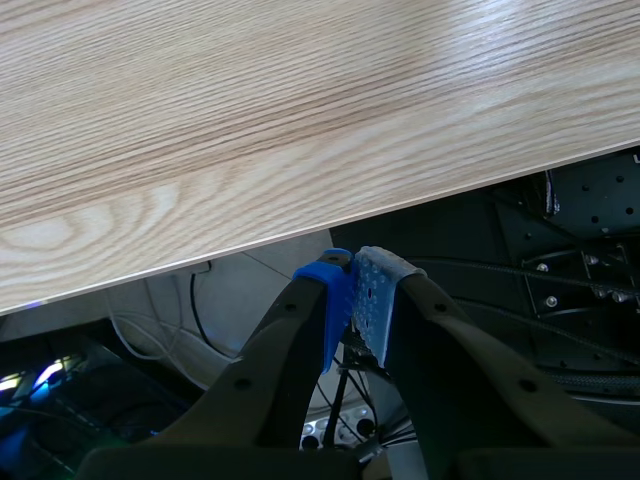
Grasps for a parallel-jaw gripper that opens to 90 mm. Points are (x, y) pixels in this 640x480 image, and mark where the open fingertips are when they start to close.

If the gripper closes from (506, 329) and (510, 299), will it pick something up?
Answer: Yes

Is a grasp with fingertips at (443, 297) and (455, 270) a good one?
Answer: No

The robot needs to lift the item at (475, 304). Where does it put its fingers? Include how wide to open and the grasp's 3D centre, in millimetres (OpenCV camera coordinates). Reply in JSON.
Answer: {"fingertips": [[537, 343], [543, 306]], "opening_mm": 31, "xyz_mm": [176, 63, 316]}

